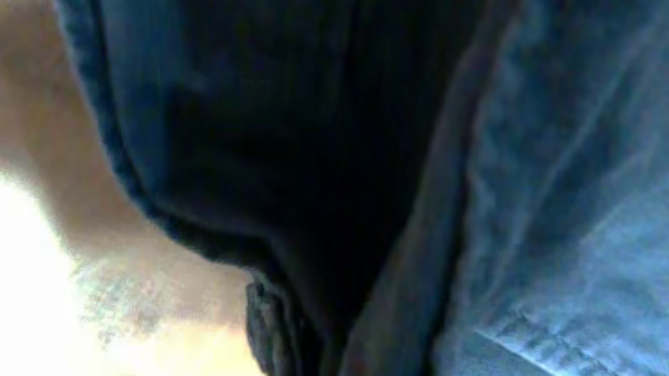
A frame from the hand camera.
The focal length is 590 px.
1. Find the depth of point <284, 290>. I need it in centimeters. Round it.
Estimated at 8 centimeters.
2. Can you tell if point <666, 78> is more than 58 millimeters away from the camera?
yes
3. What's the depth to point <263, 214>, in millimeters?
I'd estimate 83 millimeters.
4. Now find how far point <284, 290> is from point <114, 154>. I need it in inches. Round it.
Somewhere around 1 inch.
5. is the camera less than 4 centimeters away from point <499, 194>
no
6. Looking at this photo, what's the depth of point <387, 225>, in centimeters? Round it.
Roughly 9 centimeters.
